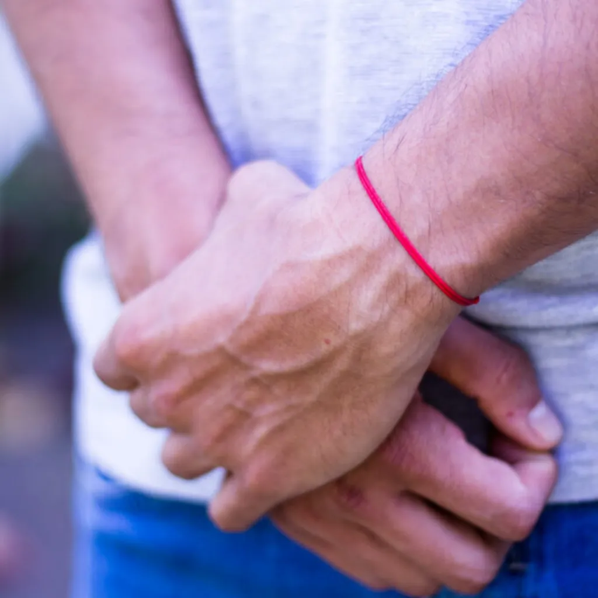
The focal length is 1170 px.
Prompt: What's the physical length of the red bracelet located at (406, 241)?
Response: 6.0cm.

Prompt: Checking: how far is the red bracelet located at (406, 241) from my camera right now?
Response: 38.8cm.

